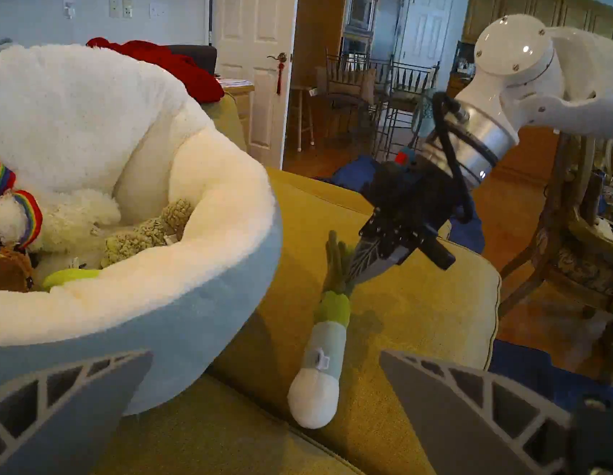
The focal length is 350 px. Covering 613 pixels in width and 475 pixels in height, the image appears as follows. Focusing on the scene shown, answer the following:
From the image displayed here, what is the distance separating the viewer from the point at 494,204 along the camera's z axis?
3.06m

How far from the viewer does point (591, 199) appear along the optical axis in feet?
3.85

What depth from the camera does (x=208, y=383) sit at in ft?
1.29

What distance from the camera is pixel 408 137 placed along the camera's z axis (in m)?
4.10

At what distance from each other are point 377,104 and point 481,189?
1282mm

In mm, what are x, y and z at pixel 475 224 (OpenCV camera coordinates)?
(1201, -98, 2514)

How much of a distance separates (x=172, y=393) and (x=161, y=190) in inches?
12.12

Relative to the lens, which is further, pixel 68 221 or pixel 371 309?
pixel 371 309

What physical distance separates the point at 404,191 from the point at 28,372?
1.126ft

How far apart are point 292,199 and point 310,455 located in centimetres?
58.1

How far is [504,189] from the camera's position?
136.12 inches

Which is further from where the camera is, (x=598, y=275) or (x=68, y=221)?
(x=598, y=275)

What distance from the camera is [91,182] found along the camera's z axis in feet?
1.31

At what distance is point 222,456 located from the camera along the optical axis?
296mm

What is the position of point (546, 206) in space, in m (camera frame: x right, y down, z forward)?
(1.023, -0.136, 1.464)

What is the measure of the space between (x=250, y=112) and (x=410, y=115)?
2.16m

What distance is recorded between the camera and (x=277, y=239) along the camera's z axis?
0.33 m

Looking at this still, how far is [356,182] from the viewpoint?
2795mm

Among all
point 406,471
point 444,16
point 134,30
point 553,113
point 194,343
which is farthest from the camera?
point 444,16

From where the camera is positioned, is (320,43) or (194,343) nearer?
(194,343)

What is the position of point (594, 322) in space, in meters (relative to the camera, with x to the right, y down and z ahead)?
(1.560, 0.437, 1.743)

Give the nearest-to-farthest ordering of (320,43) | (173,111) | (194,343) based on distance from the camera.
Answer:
(194,343) → (173,111) → (320,43)

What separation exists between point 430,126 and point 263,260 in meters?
3.28
